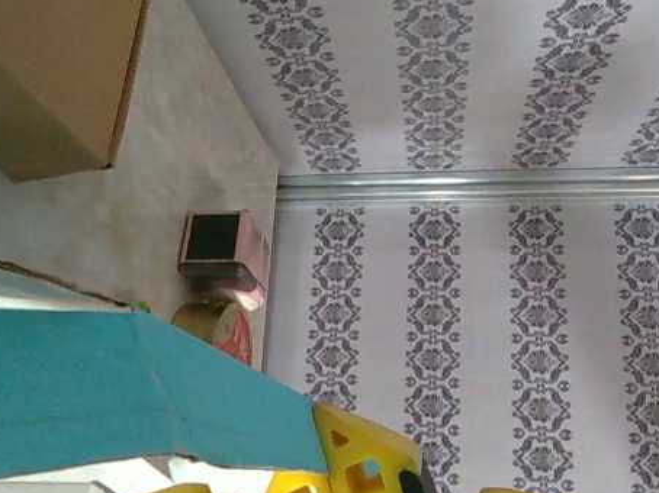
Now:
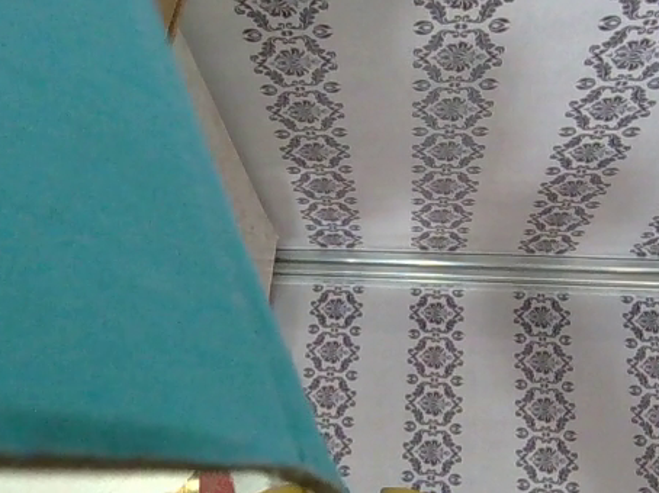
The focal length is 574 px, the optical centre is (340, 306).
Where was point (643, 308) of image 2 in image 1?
[635, 215]
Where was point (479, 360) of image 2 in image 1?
[476, 272]
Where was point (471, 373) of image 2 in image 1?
[468, 285]
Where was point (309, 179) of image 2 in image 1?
[303, 104]
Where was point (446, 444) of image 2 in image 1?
[445, 351]
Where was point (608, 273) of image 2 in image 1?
[601, 182]
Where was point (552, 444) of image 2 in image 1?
[544, 347]
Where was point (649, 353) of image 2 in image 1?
[639, 258]
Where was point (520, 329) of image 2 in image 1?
[515, 241]
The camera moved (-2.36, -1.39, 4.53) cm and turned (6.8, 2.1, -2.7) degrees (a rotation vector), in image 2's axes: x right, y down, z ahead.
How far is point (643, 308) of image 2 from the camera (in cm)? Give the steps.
In image 1: (635, 215)
Lens distortion: small
Corrected for the turn = (635, 215) rotated by (-6.8, -2.1, 2.7) degrees = (608, 298)
Disparity in x = 608 - 643 = -35 px
Pixels from centre = 608 - 340 = 268 px
Depth = (focal length · move right - pixels from centre · move ahead) / disparity = (574 · (-2.36) - 268 · 4.53) / (-35) = (-1354.64 - 1214.04) / (-35) = -2568.68 / (-35) = 73.4 cm
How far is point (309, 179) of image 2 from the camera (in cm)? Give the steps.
In image 1: (303, 104)
Lens distortion: small
Corrected for the turn = (303, 104) rotated by (-6.8, -2.1, 2.7) degrees = (291, 175)
Disparity in x = 291 - 309 = -18 px
Pixels from centre = 291 - 340 = -49 px
Depth = (focal length · move right - pixels from centre · move ahead) / disparity = (574 · (-2.36) - (-49) · 4.53) / (-18) = (-1354.64 - (-221.97)) / (-18) = -1132.67 / (-18) = 62.9 cm
